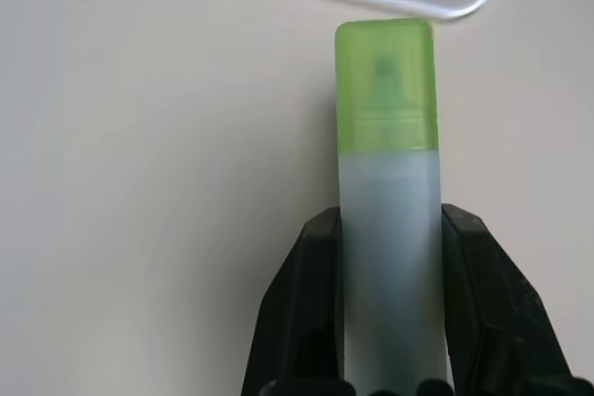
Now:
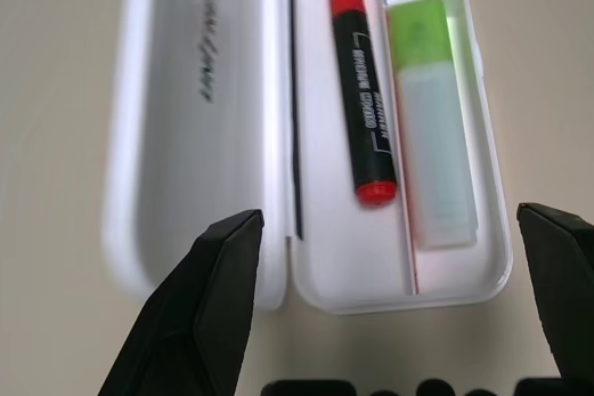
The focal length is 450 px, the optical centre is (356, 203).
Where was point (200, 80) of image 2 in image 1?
out of view
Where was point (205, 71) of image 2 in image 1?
out of view
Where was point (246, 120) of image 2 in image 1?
out of view
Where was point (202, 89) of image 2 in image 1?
out of view
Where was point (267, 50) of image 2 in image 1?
out of view
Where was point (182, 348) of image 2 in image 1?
on the gripper
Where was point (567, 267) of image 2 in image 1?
on the gripper
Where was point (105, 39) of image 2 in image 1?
out of view
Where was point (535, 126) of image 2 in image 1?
out of view
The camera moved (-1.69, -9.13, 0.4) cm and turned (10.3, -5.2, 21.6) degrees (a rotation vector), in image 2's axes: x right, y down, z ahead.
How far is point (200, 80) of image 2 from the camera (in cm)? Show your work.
Match in image 1: out of view, so can't triangulate
Estimated depth ~ 15.0 cm
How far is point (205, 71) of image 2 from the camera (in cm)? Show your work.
Match in image 1: out of view, so can't triangulate
Estimated depth ~ 15.6 cm
